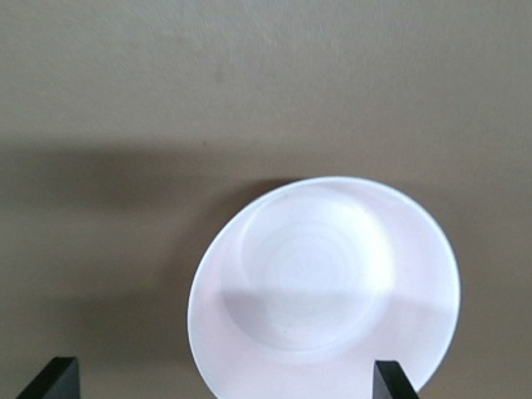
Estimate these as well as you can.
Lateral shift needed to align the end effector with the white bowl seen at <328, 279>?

Maybe 4.5 cm to the right.

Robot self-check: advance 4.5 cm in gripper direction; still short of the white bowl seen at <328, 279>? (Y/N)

Y

